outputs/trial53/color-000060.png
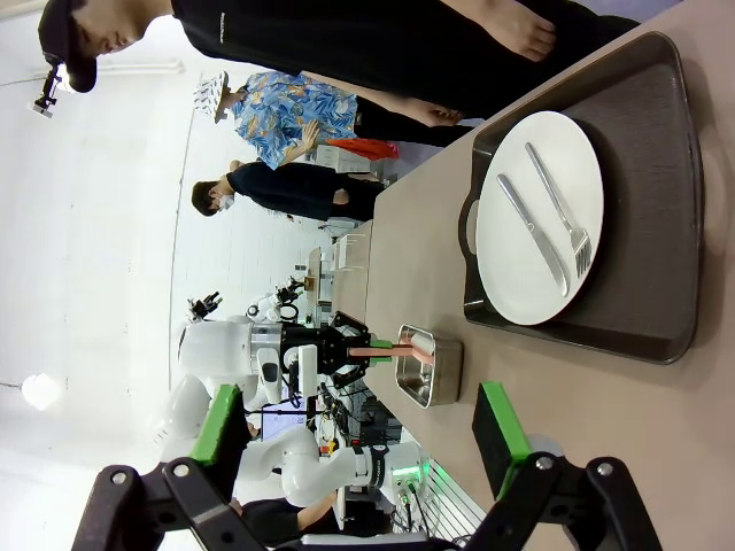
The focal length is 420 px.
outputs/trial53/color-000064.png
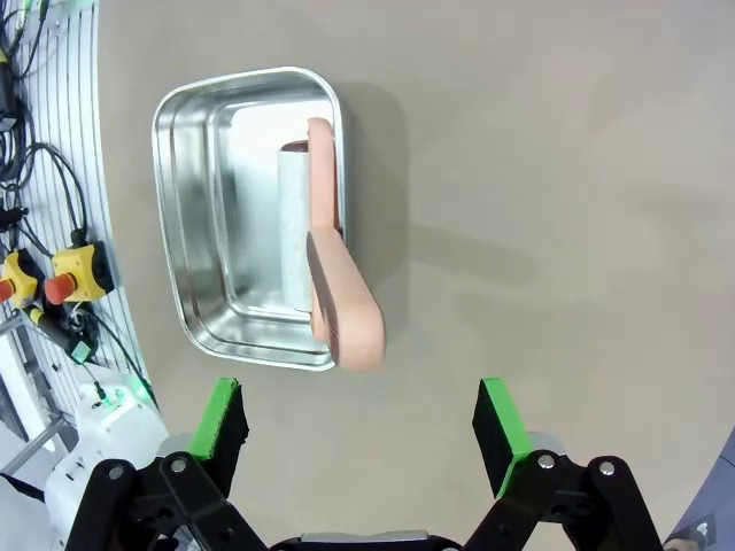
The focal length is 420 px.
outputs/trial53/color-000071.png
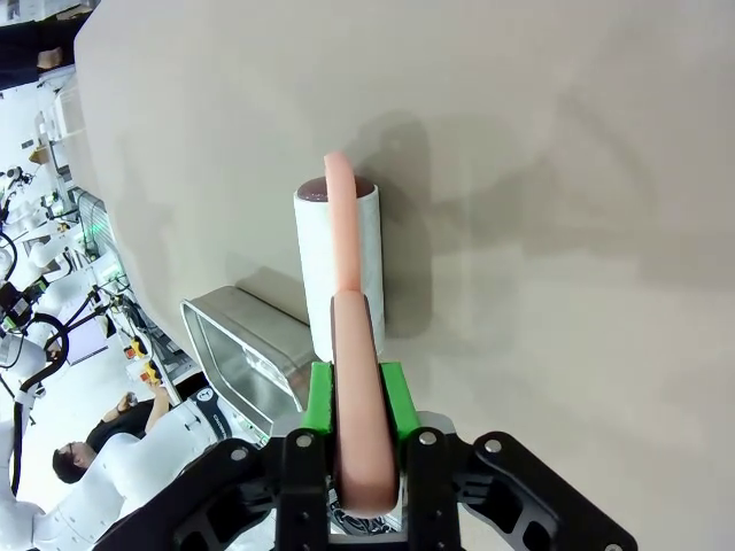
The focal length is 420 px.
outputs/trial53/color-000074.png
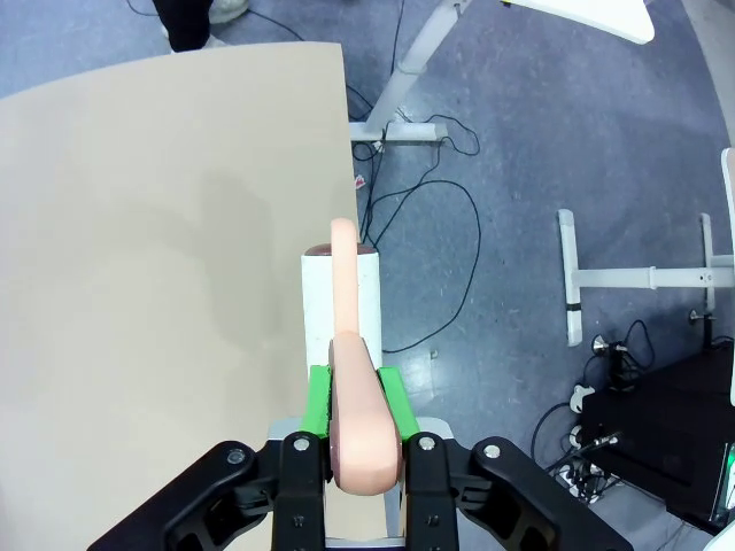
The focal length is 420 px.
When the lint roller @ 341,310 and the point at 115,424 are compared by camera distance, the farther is the point at 115,424.
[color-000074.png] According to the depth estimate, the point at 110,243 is 32.5 cm from the camera.
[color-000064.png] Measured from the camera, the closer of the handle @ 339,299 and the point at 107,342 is the handle @ 339,299.
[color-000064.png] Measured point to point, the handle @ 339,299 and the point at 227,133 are 20.3 cm apart.
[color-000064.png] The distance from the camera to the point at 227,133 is 27.7 cm.
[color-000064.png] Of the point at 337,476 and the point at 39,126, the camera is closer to the point at 337,476.
